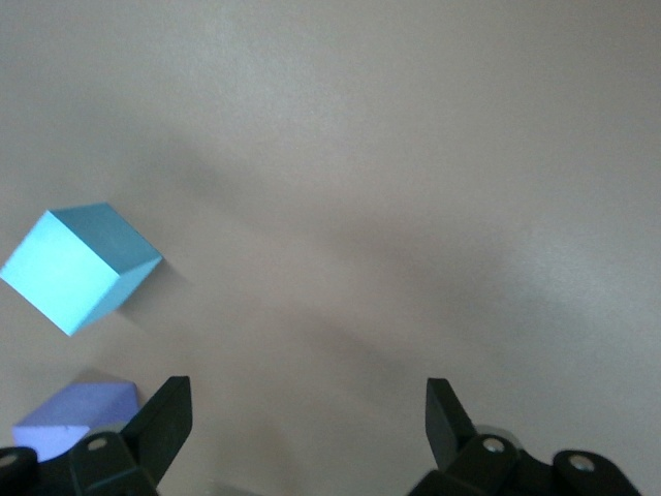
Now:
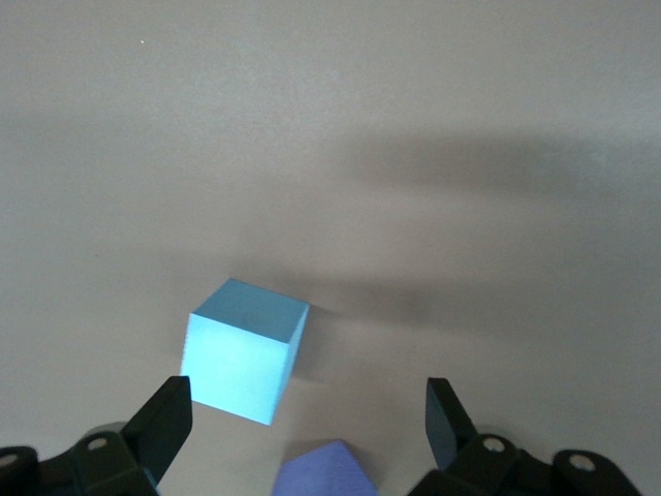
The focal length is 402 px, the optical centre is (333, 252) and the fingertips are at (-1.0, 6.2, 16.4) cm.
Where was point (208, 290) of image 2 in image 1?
[79, 201]
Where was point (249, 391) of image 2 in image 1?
[65, 299]
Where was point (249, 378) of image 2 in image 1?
[69, 286]
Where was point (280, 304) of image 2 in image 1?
[135, 243]
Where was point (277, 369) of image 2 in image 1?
[99, 291]
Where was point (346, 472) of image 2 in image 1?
[121, 411]
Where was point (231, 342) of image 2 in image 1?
[71, 250]
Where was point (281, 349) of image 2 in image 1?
[111, 277]
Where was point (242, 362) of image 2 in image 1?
[72, 272]
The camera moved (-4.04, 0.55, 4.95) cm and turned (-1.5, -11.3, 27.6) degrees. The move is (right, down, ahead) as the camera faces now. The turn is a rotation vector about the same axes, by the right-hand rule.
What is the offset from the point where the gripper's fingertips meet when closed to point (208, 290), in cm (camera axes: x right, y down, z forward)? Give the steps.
Match in image 1: (79, 201)
Lens distortion: small
Without the rotation = (79, 201) rotated by (1.5, 11.3, -27.6) degrees = (179, 290)
Disparity in x = 179 − 208 = -29 px
Pixels from centre = 179 − 333 = -154 px
Depth = (focal length × move right − pixels from centre × move ahead) / disparity = (402 × (-4.04) − (-154) × 4.95) / (-29) = (-1624.08 − (-762.3)) / (-29) = -861.78 / (-29) = 29.7 cm
Right of the camera = (x − centre x) × depth / focal length = (208 − 333) × 29.7 / 402 = -9.2 cm
Down from the camera = (y − centre y) × depth / focal length = (290 − 252) × 29.7 / 402 = 2.8 cm
Offset = (right, down, depth) − fingertips = (-9.2, 2.8, 29.7) − (-1.0, 6.2, 16.4) = (-8.2, -3.4, 13.3) cm
Between the fingers? no
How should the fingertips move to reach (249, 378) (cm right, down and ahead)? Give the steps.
Match in image 1: (69, 286)
Lens distortion: small
Without the rotation = (69, 286) rotated by (1.5, 11.3, -27.6) degrees = (206, 362)
Disparity in x = 206 − 249 = -43 px
Pixels from centre = 206 − 333 = -127 px
Depth = (focal length × move right − pixels from centre × move ahead) / disparity = (402 × (-4.04) − (-127) × 4.95) / (-43) = (-1624.08 − (-628.65)) / (-43) = -995.43 / (-43) = 23.1 cm
Right of the camera = (x − centre x) × depth / focal length = (249 − 333) × 23.1 / 402 = -4.8 cm
Down from the camera = (y − centre y) × depth / focal length = (378 − 252) × 23.1 / 402 = 7.2 cm
Offset = (right, down, depth) − fingertips = (-4.8, 7.2, 23.1) − (-1.0, 6.2, 16.4) = (-3.8, 1.0, 6.7) cm
Between the fingers? no
